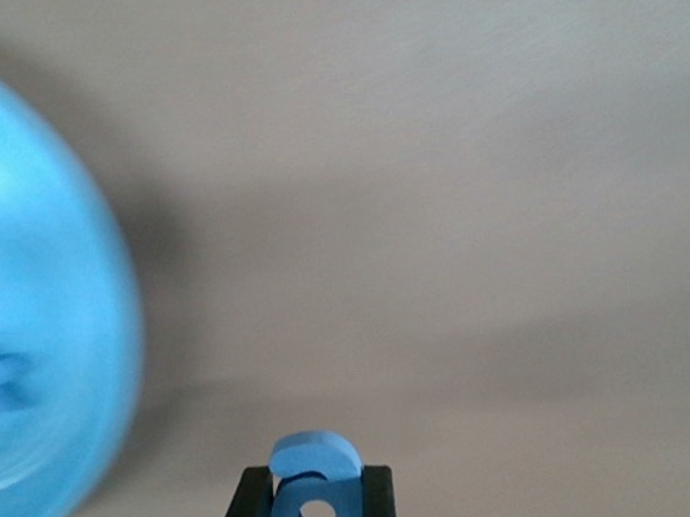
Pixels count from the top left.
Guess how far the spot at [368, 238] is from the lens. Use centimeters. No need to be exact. approximately 23 centimeters
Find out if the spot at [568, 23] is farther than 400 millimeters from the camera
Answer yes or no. no
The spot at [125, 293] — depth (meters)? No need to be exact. approximately 0.22 meters
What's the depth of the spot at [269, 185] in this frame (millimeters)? approximately 220 millimeters
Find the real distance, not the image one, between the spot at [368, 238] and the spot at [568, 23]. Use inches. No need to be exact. approximately 4 inches
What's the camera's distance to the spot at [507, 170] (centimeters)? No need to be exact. approximately 22 centimeters
